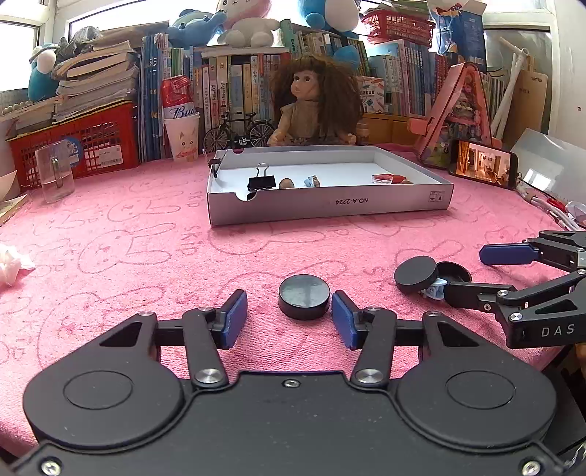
**Question:** Is the black round puck at [304, 296] or point [186, 136] the nearer one?
**Answer:** black round puck at [304, 296]

**Question:** Which one is closer to the lens, the can at [177, 96] or the black binder clip at [261, 182], in this image?
**Answer:** black binder clip

**Question:** Based on this photo, what's the distance between the black binder clip at [261, 182] and the red basket at [77, 142]? (in centimeters) Number only.
**Answer:** 49.0

**Question:** How far is the doll at [315, 106] from me, looking through this camera? (in centimeters) Number only.
**Answer:** 52.0

**Question:** Is point [477, 201] or is the red basket at [77, 142] the farther one from the camera?
**Answer:** red basket at [77, 142]

**Question:** Looking at this photo, what's the depth of the phone at [483, 163]? (in centimeters) Number only.
**Answer:** 45.0

**Question:** distance from camera to point [244, 276]? (in centimeters) Number only.
**Answer:** 20.1

